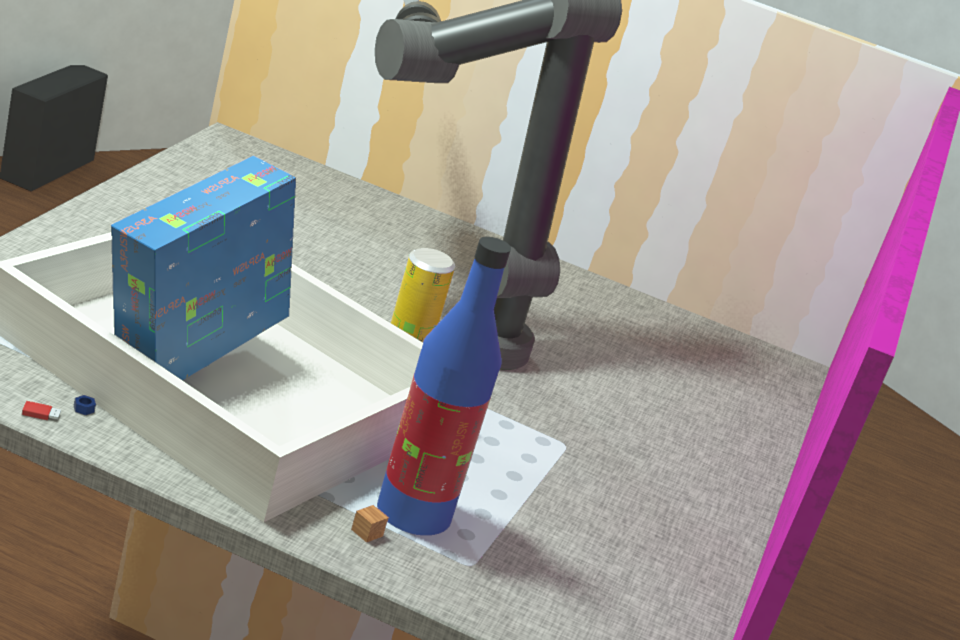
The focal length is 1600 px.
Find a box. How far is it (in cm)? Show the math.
Pixel: (205, 267)
Edges: (114, 318), (293, 231)
Apparent size = sqrt((293 - 114)^2 + (318 - 231)^2) = 199 px
True size: about 20.9 cm
Distance from the camera = focal length * true size / apparent size = 1600 * 20.9 / 199 = 168.0 cm
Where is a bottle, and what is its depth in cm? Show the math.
Pixel: (446, 404)
Edges: (414, 373), (490, 397)
Apparent size = sqrt((490 - 414)^2 + (397 - 373)^2) = 80 px
True size: about 7.4 cm
Distance from the camera = focal length * true size / apparent size = 1600 * 7.4 / 80 = 148.0 cm
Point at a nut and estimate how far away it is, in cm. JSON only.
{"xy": [84, 405], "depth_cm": 156.9}
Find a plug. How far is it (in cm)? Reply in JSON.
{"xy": [40, 411], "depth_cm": 154.6}
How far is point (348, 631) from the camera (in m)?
2.562
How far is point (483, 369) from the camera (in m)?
1.468
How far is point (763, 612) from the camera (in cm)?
131.5
